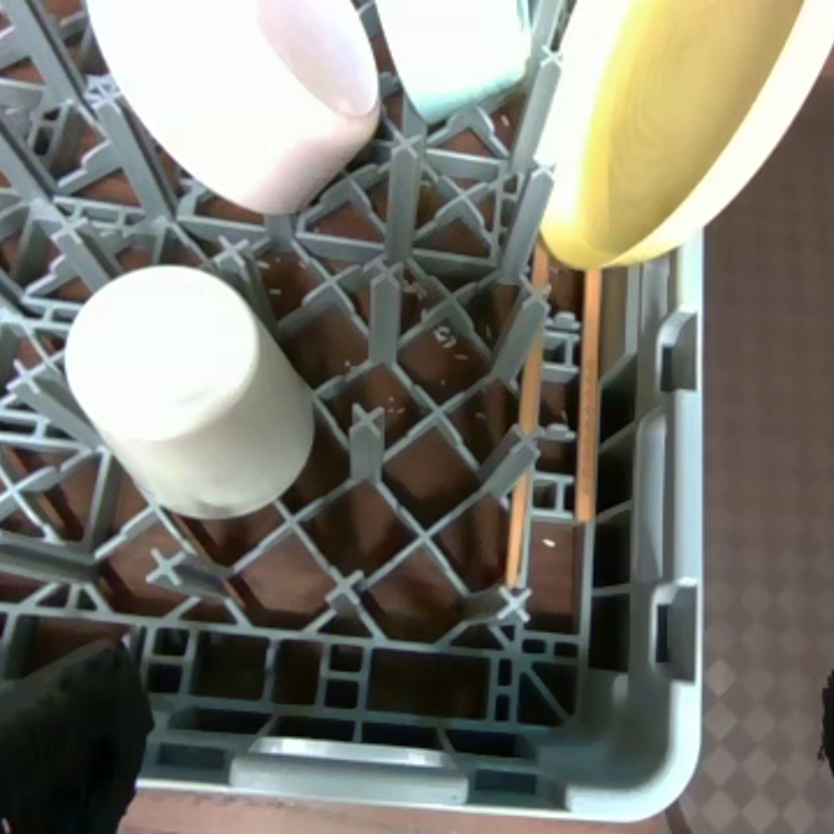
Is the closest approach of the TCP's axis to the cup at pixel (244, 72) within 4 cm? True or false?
false
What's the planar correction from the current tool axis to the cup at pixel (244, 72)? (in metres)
0.081 m to the left, 0.066 m up
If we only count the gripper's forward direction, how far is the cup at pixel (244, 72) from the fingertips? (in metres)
0.208 m
